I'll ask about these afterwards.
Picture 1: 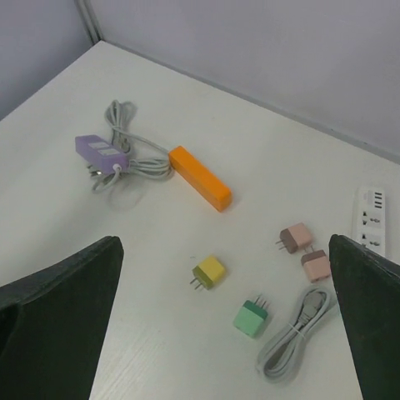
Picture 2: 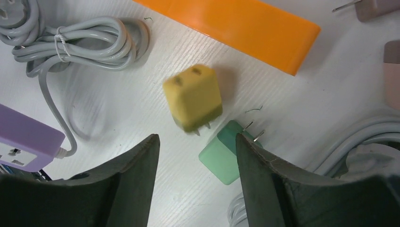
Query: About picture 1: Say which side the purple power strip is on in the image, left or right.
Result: Left.
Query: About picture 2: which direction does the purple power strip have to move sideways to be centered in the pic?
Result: Right.
